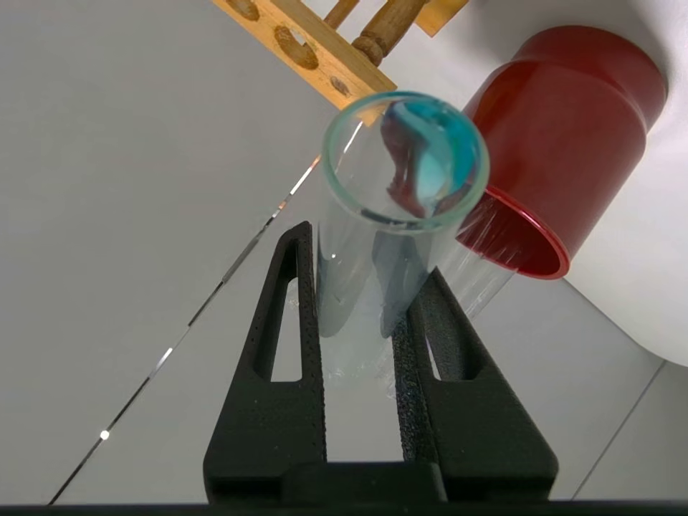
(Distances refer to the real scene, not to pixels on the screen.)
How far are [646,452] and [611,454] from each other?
0.146ft

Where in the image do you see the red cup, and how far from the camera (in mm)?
(567, 137), 189 mm

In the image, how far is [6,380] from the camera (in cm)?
34.9

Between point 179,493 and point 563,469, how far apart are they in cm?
38.0

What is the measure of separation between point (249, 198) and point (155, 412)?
197mm

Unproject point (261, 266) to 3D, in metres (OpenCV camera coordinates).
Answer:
(-0.071, 0.008, 0.391)

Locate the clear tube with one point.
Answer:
(358,236)

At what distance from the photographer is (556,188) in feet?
0.610

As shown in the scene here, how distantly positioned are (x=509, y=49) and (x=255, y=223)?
229 mm

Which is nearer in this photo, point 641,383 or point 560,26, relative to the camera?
point 560,26

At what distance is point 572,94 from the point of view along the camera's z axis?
0.634 feet

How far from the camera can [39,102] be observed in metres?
0.339

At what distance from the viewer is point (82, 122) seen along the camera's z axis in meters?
0.347

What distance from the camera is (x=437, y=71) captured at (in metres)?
0.301

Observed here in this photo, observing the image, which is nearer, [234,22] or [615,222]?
[615,222]

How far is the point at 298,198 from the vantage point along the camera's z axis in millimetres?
396

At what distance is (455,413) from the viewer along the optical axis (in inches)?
2.99

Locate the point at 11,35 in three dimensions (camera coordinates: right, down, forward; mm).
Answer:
(-254, -170, 331)

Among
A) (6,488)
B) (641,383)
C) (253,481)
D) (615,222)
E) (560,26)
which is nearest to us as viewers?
(253,481)
